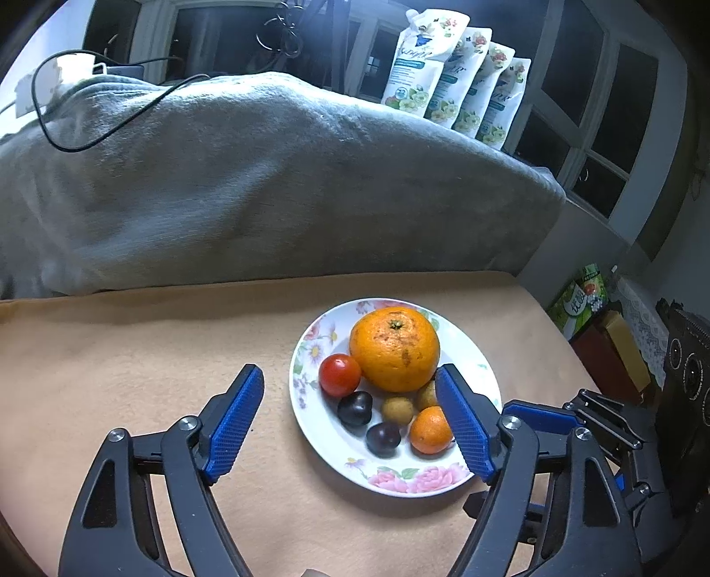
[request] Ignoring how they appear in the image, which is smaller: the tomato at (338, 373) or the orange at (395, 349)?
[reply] the tomato
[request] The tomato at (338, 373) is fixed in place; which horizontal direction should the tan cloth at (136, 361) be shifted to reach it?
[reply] right
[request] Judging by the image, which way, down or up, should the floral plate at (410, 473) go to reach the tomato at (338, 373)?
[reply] up
